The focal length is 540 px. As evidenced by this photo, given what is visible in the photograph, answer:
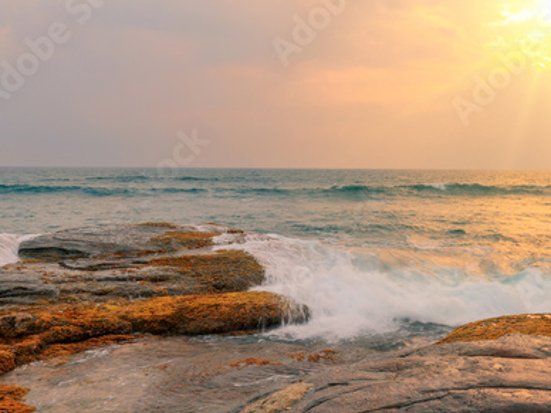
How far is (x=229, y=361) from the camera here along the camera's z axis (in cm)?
1126

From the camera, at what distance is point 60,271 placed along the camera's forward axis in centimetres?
1731

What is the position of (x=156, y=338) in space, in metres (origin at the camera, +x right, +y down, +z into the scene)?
(-2.47, 3.11, 13.35)

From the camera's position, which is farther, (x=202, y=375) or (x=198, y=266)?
(x=198, y=266)

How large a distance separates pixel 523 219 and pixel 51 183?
200 ft

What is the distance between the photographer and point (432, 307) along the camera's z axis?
14.4m

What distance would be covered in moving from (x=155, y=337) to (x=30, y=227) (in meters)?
26.5

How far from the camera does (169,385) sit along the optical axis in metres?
10.1

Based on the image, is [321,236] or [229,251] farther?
[321,236]

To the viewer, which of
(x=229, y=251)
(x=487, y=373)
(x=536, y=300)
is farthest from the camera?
(x=229, y=251)

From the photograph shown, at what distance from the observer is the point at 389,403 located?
543cm

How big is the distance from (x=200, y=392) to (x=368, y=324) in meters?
5.44

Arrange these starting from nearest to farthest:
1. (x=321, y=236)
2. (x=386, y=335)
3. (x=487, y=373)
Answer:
(x=487, y=373) → (x=386, y=335) → (x=321, y=236)

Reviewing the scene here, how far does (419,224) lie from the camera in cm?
3353

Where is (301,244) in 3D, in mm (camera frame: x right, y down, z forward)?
(1157, 1505, 20409)

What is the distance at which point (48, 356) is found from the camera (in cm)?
1239

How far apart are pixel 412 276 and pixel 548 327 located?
9.26 m

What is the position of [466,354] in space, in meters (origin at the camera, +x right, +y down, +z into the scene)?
(2.47, 1.94, 6.49)

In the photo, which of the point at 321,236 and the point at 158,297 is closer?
the point at 158,297

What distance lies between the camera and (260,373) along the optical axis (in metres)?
10.4

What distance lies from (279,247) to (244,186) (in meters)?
53.3

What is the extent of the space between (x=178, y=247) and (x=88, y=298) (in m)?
4.50

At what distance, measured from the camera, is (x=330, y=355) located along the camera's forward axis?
1126 cm
